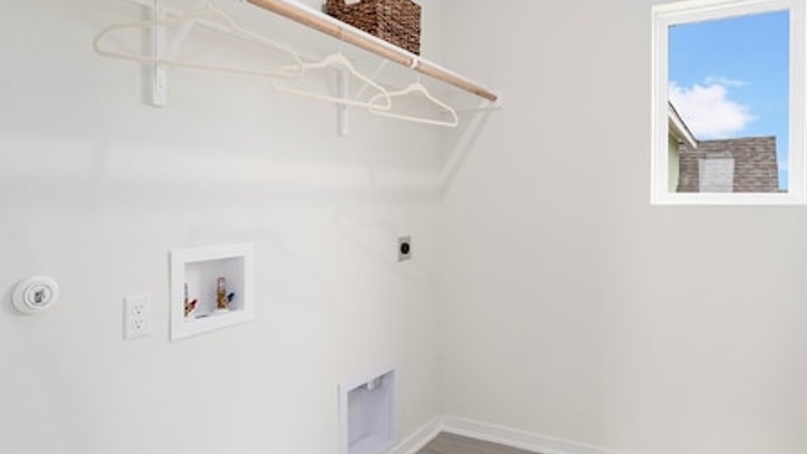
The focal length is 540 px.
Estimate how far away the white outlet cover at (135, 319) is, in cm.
150.4
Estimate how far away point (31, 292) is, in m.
1.274
